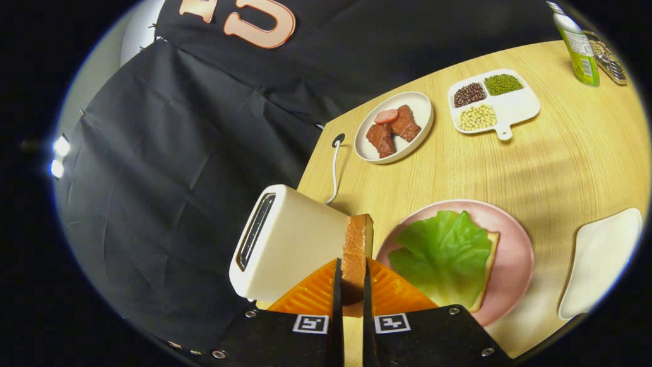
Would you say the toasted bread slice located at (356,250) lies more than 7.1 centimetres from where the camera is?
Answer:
Yes.
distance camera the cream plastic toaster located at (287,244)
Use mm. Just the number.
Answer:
290
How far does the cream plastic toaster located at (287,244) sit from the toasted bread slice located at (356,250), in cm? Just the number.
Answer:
18.1
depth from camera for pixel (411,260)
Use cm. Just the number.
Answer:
23.2
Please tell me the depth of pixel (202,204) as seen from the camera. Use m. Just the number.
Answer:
0.847
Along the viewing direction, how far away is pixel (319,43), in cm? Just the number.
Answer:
58.3
